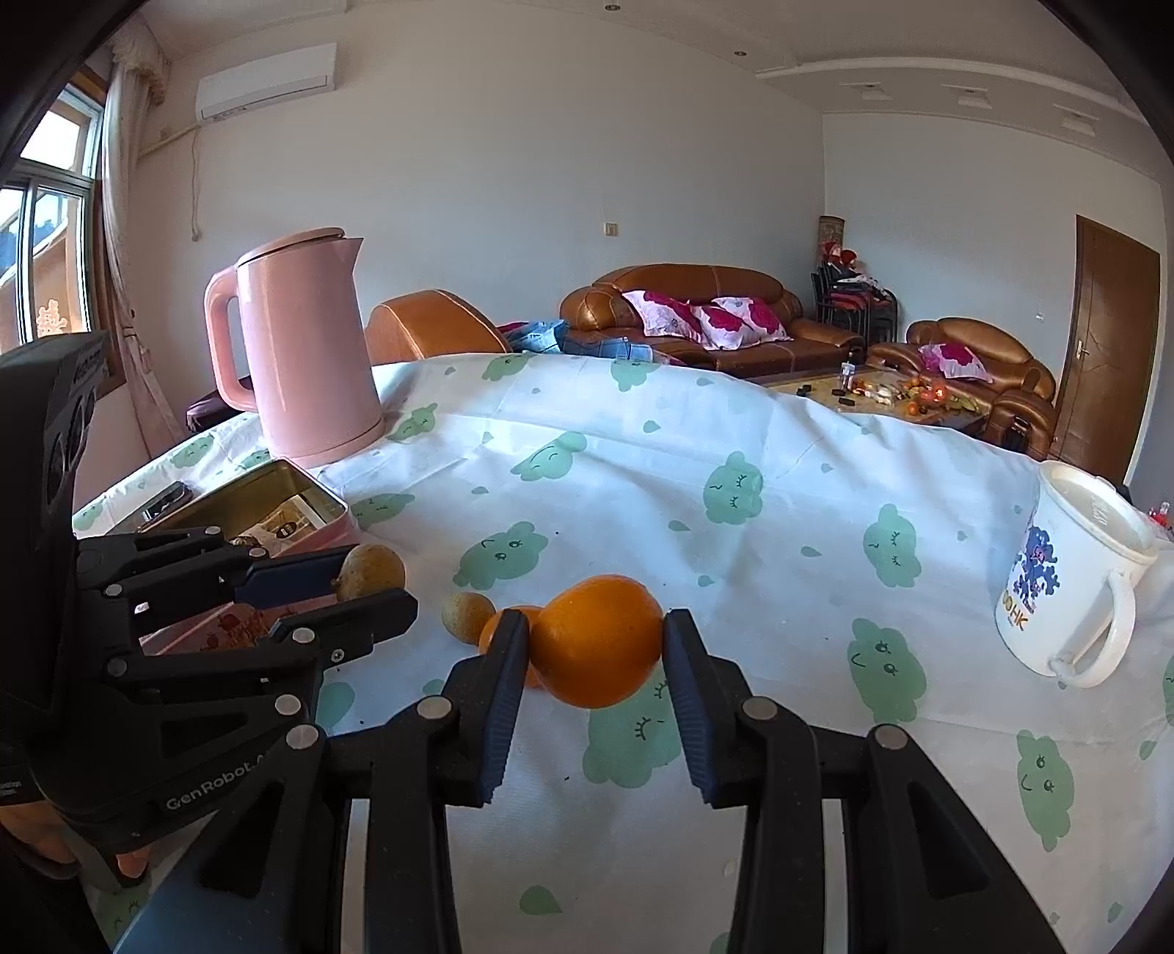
Prompt: check: width of the large round orange < 20 mm? Yes or no?
Response: no

Prompt: What's the z-distance of the large round orange from the camera? Reply in plain English.
Response: About 109 mm from the camera.

